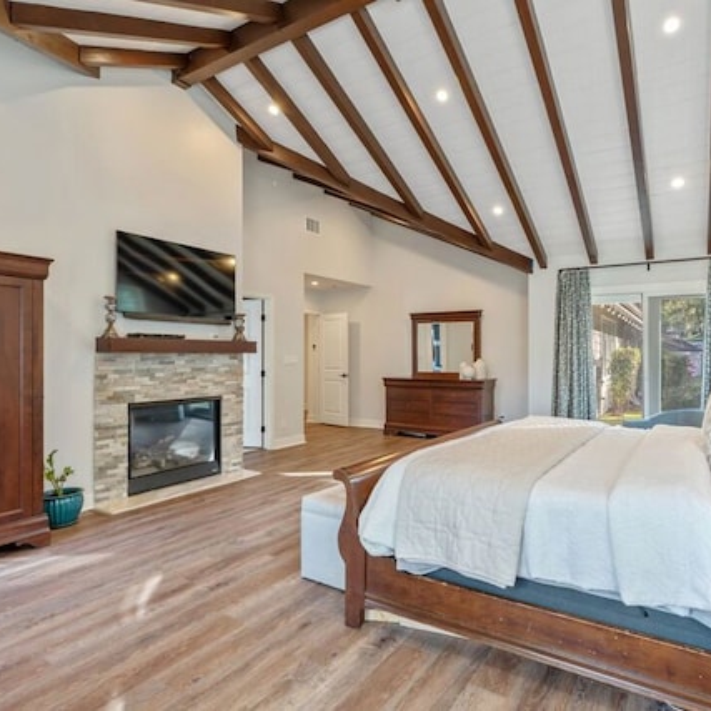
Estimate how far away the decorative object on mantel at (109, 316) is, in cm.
405.9
